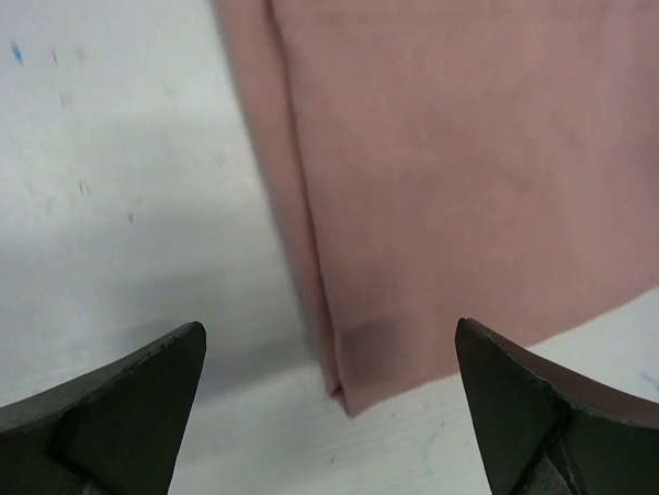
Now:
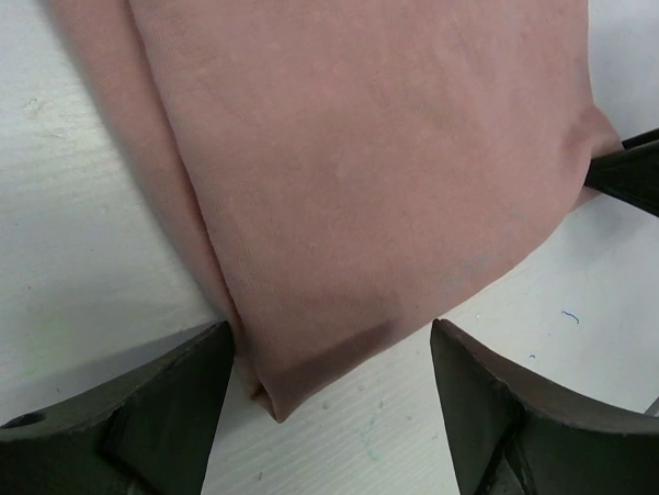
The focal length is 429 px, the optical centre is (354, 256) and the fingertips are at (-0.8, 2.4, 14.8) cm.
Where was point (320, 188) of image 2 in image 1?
[410, 234]
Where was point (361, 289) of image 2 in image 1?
[432, 320]
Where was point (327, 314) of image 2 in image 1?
[400, 337]
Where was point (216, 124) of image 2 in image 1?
[334, 174]
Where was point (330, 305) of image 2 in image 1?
[404, 330]
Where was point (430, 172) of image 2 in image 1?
[509, 231]
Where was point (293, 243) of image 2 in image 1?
[381, 276]
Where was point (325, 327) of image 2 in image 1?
[397, 347]
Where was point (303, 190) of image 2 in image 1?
[396, 235]
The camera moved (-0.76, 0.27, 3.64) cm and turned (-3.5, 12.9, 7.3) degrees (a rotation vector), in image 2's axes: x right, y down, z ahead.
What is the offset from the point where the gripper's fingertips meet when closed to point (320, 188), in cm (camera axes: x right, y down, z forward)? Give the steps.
Same point in image 1: (410, 234)
Lens distortion: small
With the camera's turn undone = (410, 234) rotated by (3.5, -12.9, -7.3) degrees = (308, 207)
Shift in y = 207 - 188 = 19 px
Pixels from centre = 207 - 256 = -49 px
Depth = (focal length * move down - pixels from centre * move ahead) / shift = (429 * 0.27 - (-49) * 3.64) / 19 = (115.83 - (-178.36)) / 19 = 294.19 / 19 = 15.5 cm
Right of the camera = (x - centre x) * depth / focal length = (320 - 354) * 15.5 / 429 = -1.2 cm
Down from the camera = (y - centre y) * depth / focal length = (188 - 256) * 15.5 / 429 = -2.5 cm
From the fingertips = (right, down, depth) - fingertips = (-1.2, -2.5, 15.5) - (-0.8, 2.4, 14.8) = (-0.4, -4.9, 0.7) cm
Is that point where the fingertips would close? no
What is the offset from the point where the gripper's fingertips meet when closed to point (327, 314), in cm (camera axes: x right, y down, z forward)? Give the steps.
Same point in image 1: (400, 337)
Lens distortion: small, but the point shifts too little to triangulate reliably
Depth by eye ≈ 15.7 cm
Right of the camera = (x - centre x) * depth / focal length = (327 - 354) * 15.7 / 429 = -1.0 cm
Down from the camera = (y - centre y) * depth / focal length = (314 - 256) * 15.7 / 429 = 2.1 cm
From the fingertips = (right, down, depth) - fingertips = (-1.0, 2.1, 15.7) - (-0.8, 2.4, 14.8) = (-0.2, -0.3, 0.9) cm
Is that point where the fingertips would close? maybe
